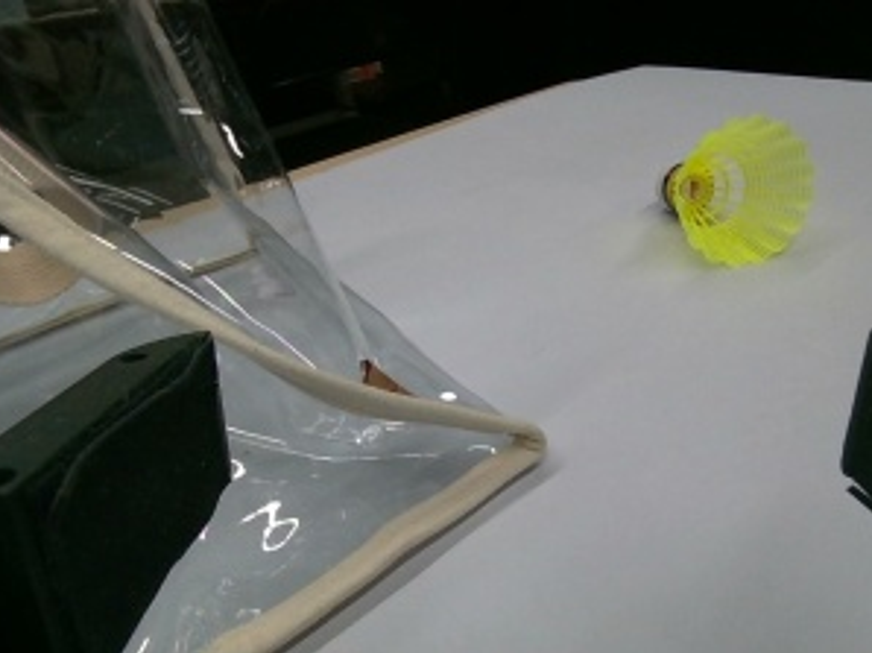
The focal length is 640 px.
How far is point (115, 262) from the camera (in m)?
0.155
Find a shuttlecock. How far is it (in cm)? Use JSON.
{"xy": [747, 191], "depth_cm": 29.5}
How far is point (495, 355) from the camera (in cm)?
25.0
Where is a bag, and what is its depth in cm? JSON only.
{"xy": [92, 335], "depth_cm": 28.7}
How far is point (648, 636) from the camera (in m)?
0.148
